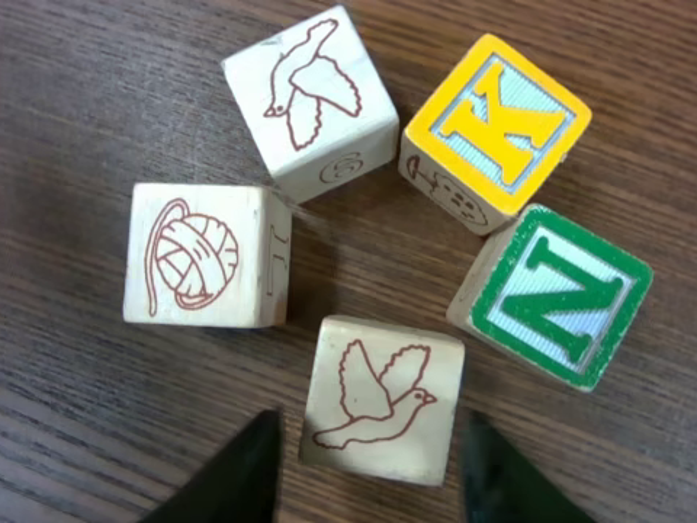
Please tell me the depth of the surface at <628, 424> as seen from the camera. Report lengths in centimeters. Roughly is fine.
It's about 12 centimeters away.
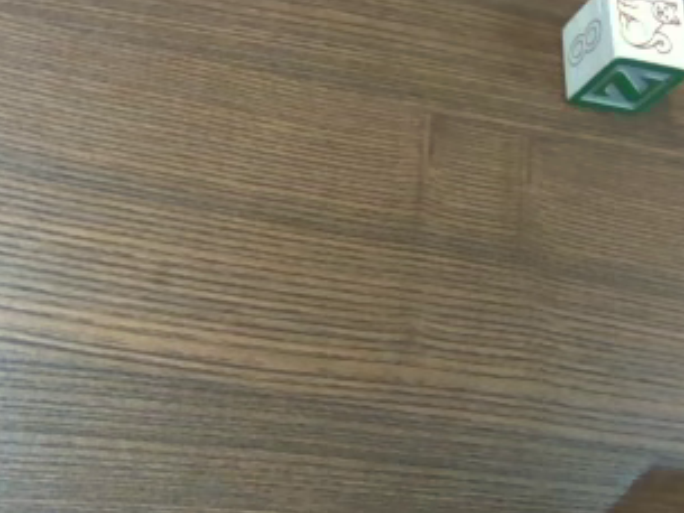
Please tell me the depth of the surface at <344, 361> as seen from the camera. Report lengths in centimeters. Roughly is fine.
It's about 21 centimeters away.
